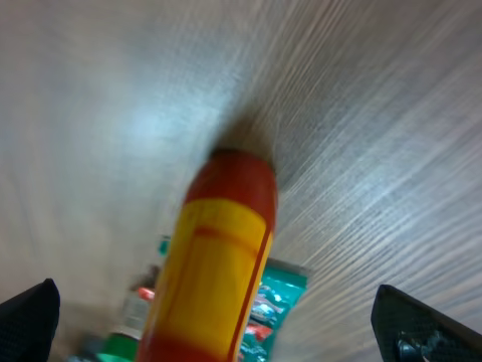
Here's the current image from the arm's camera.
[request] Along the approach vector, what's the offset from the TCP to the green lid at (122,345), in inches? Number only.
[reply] 7.0
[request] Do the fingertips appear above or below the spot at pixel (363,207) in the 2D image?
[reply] below
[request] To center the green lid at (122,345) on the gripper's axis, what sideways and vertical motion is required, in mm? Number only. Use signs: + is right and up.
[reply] -106, -245
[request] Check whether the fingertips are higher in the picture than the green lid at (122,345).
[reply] yes
